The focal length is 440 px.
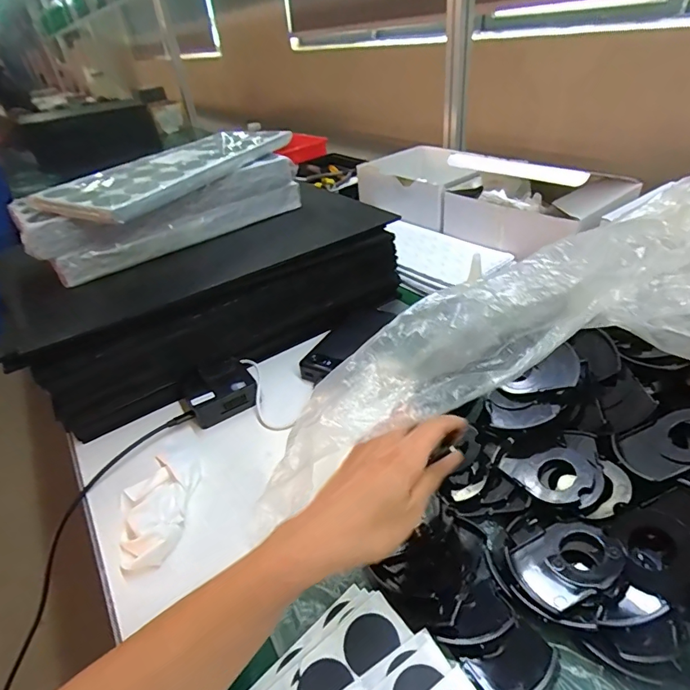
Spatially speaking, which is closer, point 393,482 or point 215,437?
point 393,482

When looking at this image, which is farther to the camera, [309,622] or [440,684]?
[309,622]

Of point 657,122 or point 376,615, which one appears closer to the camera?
point 376,615

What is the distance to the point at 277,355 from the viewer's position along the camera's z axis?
61.7cm

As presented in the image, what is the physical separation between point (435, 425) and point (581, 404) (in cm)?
18.5

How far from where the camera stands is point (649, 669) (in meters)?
0.284

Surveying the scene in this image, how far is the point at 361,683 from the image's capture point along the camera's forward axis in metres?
0.297

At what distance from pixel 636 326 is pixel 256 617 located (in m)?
0.389

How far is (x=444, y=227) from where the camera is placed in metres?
0.812

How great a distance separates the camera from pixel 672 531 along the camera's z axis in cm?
31.3

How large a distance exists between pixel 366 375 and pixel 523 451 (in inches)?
7.31

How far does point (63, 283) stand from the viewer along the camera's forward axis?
54.1 cm

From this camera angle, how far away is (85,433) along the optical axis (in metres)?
0.507

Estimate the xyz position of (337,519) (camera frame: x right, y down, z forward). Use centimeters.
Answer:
(-0.4, 10.9, 27.5)

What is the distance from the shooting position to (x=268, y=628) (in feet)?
0.911

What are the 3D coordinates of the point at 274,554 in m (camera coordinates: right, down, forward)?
(-0.044, 0.131, 0.274)

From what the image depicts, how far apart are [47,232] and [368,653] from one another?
530mm

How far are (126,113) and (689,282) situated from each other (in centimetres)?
228.2

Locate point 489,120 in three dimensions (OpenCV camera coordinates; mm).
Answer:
(579, -896, 1753)

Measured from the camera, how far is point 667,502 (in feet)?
1.064

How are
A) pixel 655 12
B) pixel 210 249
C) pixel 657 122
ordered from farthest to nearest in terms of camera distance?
pixel 657 122 > pixel 655 12 > pixel 210 249

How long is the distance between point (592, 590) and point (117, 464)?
1.496 ft

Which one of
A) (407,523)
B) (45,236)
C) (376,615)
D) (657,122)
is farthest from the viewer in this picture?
(657,122)
